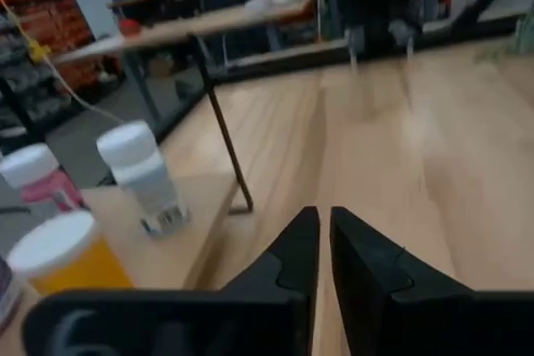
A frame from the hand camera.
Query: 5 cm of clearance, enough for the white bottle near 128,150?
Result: Yes.
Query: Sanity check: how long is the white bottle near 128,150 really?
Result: 9.3 cm.
